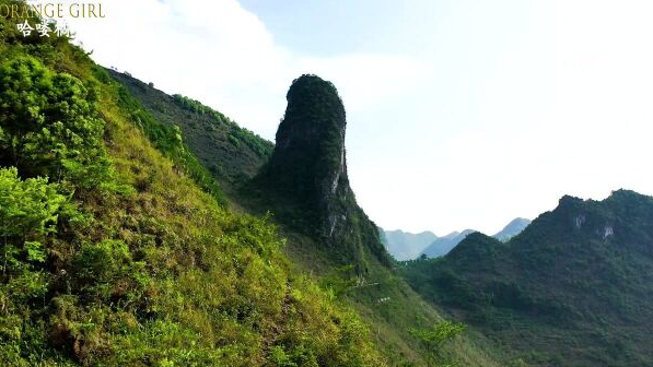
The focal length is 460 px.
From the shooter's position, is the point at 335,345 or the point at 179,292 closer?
the point at 179,292

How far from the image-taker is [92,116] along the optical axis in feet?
56.7

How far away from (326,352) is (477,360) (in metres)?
64.7

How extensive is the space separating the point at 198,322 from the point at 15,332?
532cm

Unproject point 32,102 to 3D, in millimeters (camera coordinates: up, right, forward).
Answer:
(2602, -9393, 14556)

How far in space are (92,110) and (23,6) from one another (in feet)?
34.7

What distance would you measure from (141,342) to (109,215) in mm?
5196

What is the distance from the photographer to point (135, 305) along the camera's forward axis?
14.0 metres

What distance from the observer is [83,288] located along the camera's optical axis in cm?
1313

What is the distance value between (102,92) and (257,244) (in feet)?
36.1

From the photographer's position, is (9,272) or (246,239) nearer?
(9,272)

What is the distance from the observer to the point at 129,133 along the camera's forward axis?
73.3ft

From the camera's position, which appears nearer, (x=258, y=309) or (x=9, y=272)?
(x=9, y=272)

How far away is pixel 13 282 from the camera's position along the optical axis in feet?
39.0

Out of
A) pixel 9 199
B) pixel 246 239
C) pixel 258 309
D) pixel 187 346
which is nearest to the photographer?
pixel 9 199

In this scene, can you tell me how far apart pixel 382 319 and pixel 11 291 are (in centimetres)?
5677

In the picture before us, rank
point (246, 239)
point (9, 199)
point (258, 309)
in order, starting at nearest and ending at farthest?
point (9, 199) → point (258, 309) → point (246, 239)

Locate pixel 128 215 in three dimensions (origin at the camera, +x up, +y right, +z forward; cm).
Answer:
(-118, -727, 1679)

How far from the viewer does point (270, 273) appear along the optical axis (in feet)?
70.5

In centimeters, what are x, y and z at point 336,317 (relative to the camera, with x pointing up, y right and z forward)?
(-672, 49, 2297)

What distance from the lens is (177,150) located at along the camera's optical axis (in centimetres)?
2884

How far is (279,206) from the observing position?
255 feet

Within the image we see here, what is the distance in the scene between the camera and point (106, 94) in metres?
23.9
